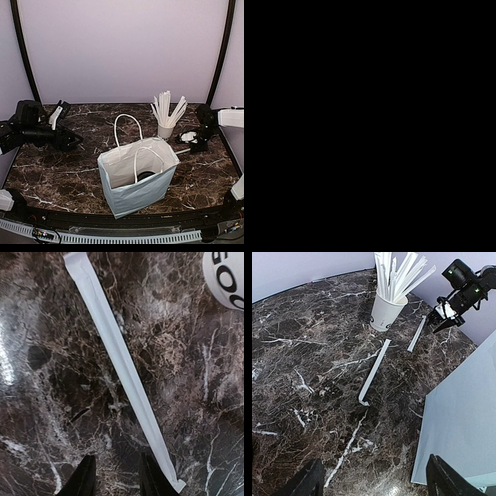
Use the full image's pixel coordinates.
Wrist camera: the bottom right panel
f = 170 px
Input: Find the real distance, not the image one, between the surface at column 271, row 484 and the marble seen at column 375, row 371. Tell me briefly.
Output: 32 centimeters
Input: Tell me the distance from the viewpoint to the marble seen at column 375, row 371. Tell me briefly.
Output: Somewhere near 40 centimeters.
Input: Kindly provide the distance between the surface at column 359, row 412 and the surface at column 294, row 358. Tell me briefly.
Output: approx 19 centimeters
Input: What is the Euclidean distance between the surface at column 419, row 409 and the surface at column 447, row 355? Tell me briefly.
Output: Around 25 centimeters.
Input: Of the surface at column 423, row 396 and the surface at column 261, row 361, which has the smaller depth? Tell me briefly.
Output: The surface at column 261, row 361, it seems.
Input: In terms of distance from the camera, does the surface at column 271, row 484 exceed the surface at column 359, row 412? True or false?
Output: False.
